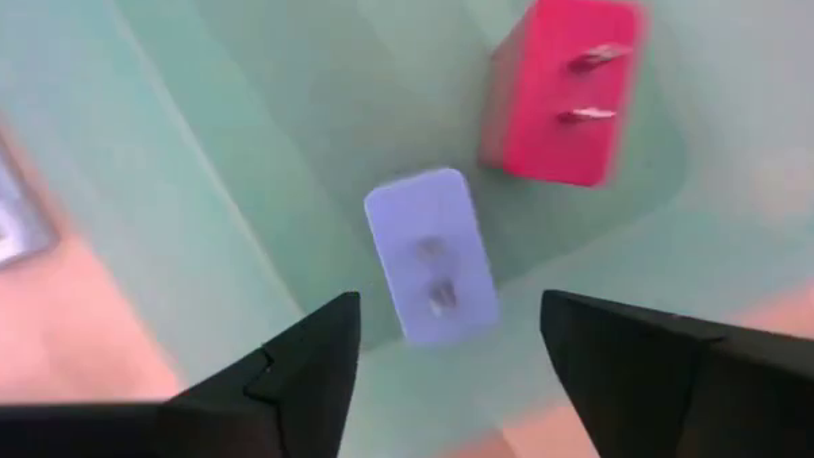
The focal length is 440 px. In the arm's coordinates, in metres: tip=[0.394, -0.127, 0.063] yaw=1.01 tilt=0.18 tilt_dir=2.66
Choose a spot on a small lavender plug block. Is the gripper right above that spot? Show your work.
Small lavender plug block: at (430, 257)
Going straight down, the gripper lands at: (454, 296)
Error right in the image ≈ -0.007 m
Error up in the image ≈ 0.011 m
Image right, in the arm's axes = (cos(yaw), sin(yaw)) = (cos(1.01), sin(1.01)) = (0.532, 0.847)
Image up, in the arm's axes = (-sin(yaw), cos(yaw)) = (-0.847, 0.532)
Move = error right · image right + error up · image up = -0.007 · (0.532, 0.847) + 0.011 · (-0.847, 0.532) = (-0.013, 0.000) m
Goal = tip + move = (0.394, -0.127) + (-0.013, 0.000) = (0.381, -0.127) m
Length of the move = √((-0.013)² + 0.000²) = 0.013 m
Lined up (within 0.02 m)? 0.013 < 0.02, so yes
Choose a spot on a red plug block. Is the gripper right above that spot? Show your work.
Red plug block: at (564, 91)
Going straight down, the gripper lands at: (454, 296)
Error right in the image ≈ 0.027 m
Error up in the image ≈ 0.055 m
Image right, in the arm's axes = (cos(yaw), sin(yaw)) = (cos(1.01), sin(1.01)) = (0.532, 0.847)
Image up, in the arm's axes = (-sin(yaw), cos(yaw)) = (-0.847, 0.532)
Move = error right · image right + error up · image up = 0.027 · (0.532, 0.847) + 0.055 · (-0.847, 0.532) = (-0.032, 0.052) m
Goal = tip + move = (0.394, -0.127) + (-0.032, 0.052) = (0.362, -0.075) m
Length of the move = √((-0.032)² + 0.052²) = 0.061 m
Lined up (within 0.02 m)? 0.061 ≥ 0.02, so no
